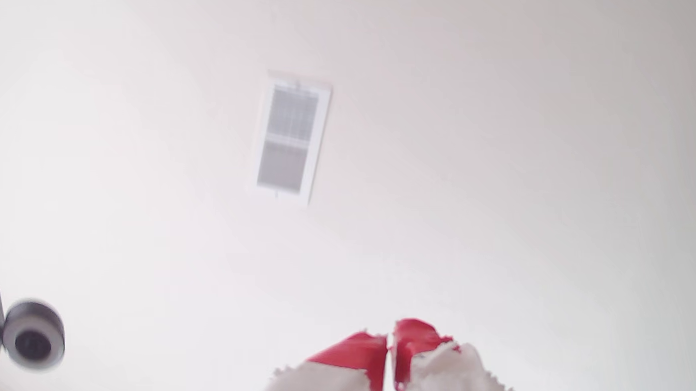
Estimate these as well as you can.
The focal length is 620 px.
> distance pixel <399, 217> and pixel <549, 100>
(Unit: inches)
Around 22.4 in.
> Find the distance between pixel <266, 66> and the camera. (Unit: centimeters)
Close to 176.9 cm.
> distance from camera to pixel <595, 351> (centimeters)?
Depth: 185.3 cm.
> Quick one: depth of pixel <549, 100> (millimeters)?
It's 1698 mm away.
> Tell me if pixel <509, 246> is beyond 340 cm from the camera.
No
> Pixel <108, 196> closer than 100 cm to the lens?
No
